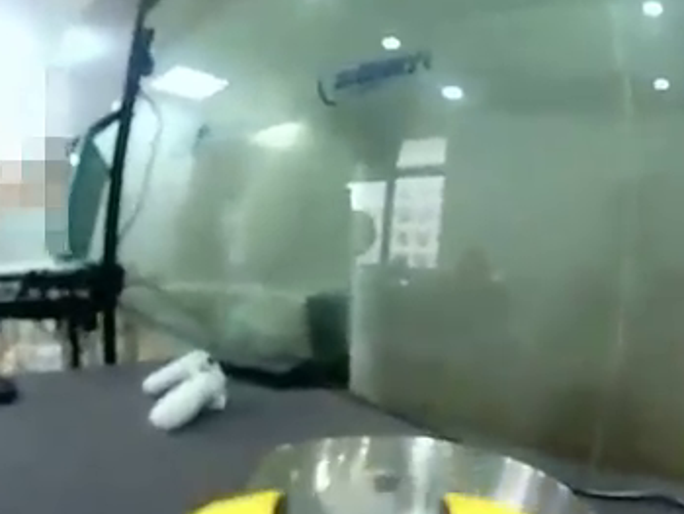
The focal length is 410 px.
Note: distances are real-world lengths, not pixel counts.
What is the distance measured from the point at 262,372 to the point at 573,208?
1.720ft

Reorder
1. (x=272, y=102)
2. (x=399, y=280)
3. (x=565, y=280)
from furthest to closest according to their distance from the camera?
(x=272, y=102) > (x=399, y=280) > (x=565, y=280)

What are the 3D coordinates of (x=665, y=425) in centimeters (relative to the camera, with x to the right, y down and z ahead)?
(37.2, 18.1, 33.4)

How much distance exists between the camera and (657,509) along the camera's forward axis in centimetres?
25.0

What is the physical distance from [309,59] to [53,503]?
2.741 feet

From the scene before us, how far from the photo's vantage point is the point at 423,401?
0.59 m

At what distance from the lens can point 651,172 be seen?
370mm

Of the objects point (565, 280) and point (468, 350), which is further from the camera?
point (468, 350)

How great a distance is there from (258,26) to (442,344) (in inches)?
34.65

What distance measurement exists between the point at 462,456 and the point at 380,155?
0.51m

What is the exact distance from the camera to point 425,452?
0.25m

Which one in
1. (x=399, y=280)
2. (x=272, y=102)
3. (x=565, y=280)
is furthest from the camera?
(x=272, y=102)

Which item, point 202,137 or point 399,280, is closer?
point 399,280

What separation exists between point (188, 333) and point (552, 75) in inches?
41.50

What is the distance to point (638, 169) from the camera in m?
0.38

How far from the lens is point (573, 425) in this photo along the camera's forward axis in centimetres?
42.1

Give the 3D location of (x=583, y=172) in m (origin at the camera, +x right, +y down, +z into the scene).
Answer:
(0.290, -0.111, 0.433)

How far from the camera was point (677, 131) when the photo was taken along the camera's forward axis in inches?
13.54

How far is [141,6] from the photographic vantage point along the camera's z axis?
1.705 feet

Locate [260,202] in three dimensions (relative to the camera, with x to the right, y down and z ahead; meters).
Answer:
(-0.174, -0.120, 0.869)

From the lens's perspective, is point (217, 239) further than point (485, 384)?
Yes

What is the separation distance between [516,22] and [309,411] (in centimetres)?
63.7

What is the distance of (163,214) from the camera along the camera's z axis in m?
1.23
